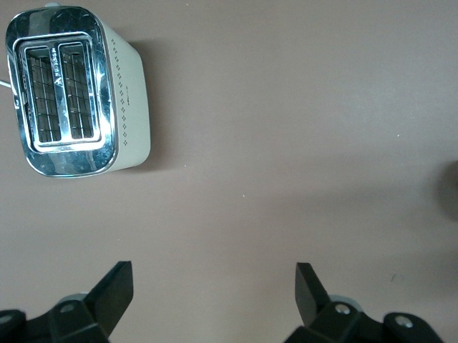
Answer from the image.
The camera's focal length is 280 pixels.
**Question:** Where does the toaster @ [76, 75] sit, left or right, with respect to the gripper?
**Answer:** left

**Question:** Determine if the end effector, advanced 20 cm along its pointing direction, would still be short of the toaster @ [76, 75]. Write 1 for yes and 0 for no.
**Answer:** 1

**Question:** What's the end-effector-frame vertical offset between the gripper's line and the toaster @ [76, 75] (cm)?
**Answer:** up by 19.5

